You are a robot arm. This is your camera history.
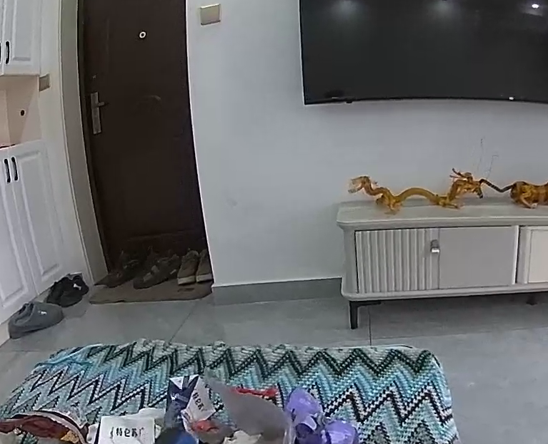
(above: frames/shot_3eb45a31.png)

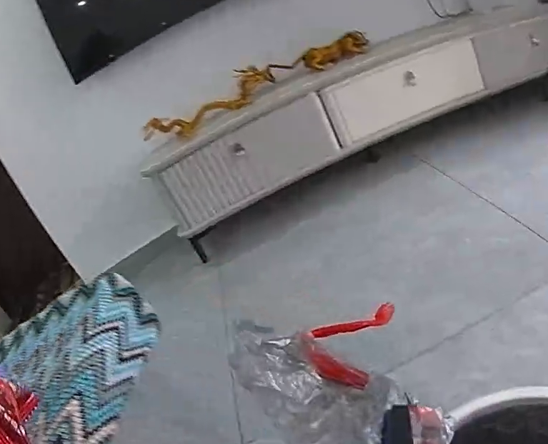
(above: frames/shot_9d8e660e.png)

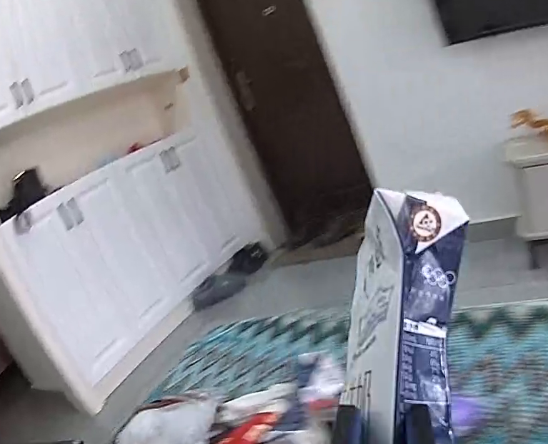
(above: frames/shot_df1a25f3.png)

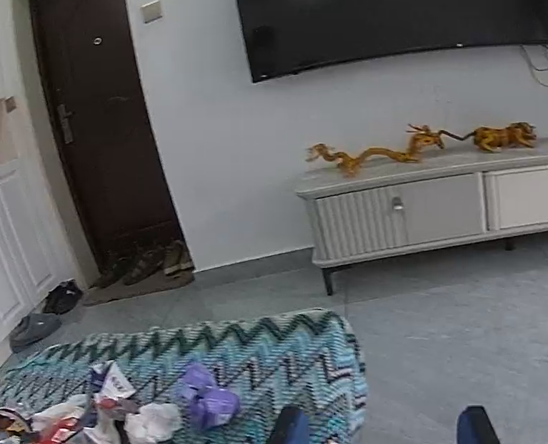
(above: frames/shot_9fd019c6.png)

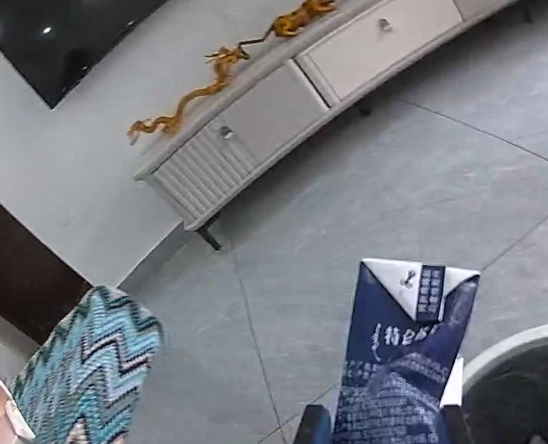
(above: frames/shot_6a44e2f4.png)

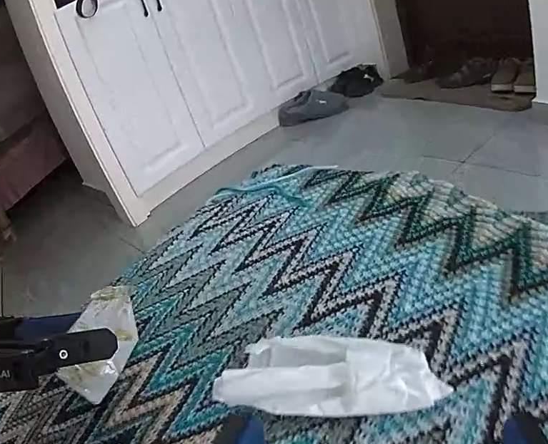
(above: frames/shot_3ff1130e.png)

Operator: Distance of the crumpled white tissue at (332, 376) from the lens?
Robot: around 0.6 feet
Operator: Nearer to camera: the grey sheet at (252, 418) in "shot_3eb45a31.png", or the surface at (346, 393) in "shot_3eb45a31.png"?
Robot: the grey sheet at (252, 418) in "shot_3eb45a31.png"
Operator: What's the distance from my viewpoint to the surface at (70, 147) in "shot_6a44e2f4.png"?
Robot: around 5.2 feet
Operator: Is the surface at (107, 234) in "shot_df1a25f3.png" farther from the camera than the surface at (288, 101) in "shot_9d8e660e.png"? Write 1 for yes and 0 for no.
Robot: 1
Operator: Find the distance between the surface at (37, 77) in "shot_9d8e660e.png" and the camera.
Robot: around 4.9 feet
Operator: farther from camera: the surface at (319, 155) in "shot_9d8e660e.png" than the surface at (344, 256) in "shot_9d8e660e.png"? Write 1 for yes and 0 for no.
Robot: 1
